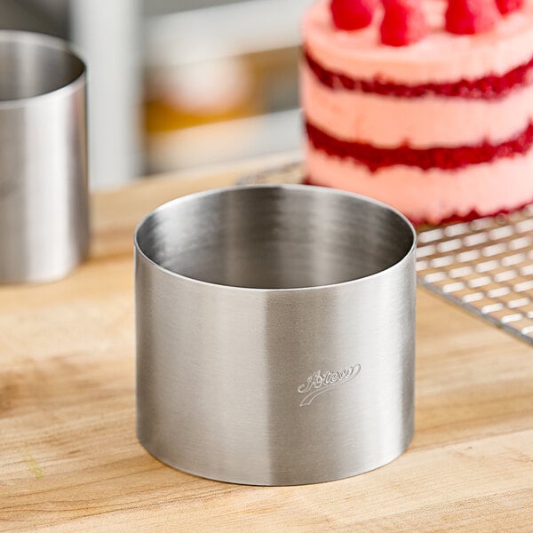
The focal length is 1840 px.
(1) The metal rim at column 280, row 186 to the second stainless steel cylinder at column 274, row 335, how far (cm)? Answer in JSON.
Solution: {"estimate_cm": 7.1}
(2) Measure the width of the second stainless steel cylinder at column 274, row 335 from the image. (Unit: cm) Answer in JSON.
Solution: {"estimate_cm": 7.5}
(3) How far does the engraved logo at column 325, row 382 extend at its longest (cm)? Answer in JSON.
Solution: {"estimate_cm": 1.6}
